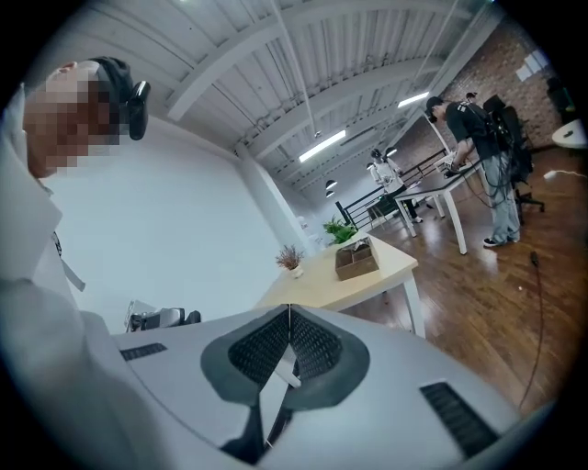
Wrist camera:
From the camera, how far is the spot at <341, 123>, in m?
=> Approximately 3.00 meters.
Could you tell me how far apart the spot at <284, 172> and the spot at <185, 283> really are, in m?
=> Approximately 4.07 meters.
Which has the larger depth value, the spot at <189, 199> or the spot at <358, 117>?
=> The spot at <358, 117>.
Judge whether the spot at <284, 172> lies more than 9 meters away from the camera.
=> No.
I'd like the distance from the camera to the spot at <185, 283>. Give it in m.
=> Approximately 0.68 meters.
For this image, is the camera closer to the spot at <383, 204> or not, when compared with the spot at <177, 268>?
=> No.
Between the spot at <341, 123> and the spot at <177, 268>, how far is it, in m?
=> Approximately 4.45 meters.
